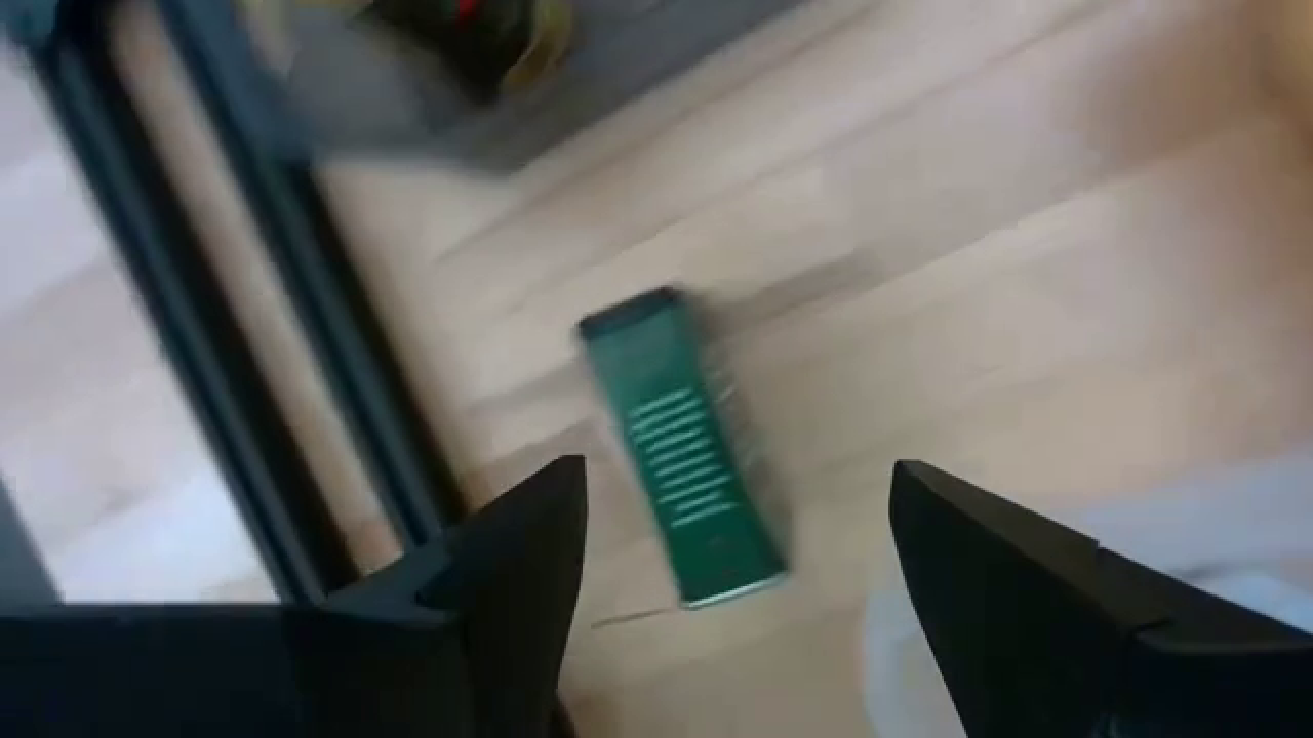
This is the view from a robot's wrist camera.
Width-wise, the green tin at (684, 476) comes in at 2.6 centimeters.
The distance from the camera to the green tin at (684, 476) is 17.3 centimeters.
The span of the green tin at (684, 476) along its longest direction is 8.2 centimeters.
